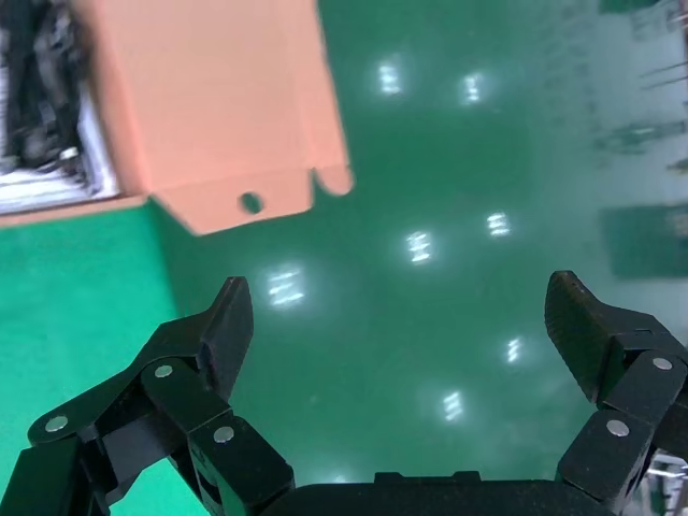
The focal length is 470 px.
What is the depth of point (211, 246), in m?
0.464
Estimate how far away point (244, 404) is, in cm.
46.8
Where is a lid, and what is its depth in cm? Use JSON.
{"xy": [211, 96], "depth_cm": 42.7}
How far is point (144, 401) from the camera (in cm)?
9.9
